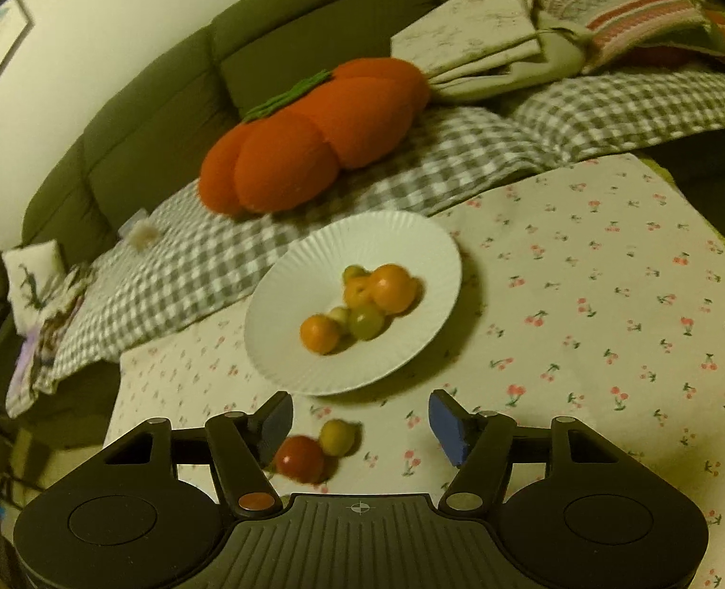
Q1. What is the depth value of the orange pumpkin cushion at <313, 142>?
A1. Maybe 37.0cm.

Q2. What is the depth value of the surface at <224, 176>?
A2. Maybe 41.4cm.

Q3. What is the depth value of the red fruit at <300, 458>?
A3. Maybe 23.7cm.

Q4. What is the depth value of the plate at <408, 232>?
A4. Maybe 34.7cm.

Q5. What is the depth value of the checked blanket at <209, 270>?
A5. Maybe 45.7cm.

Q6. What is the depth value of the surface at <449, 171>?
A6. Maybe 38.5cm.

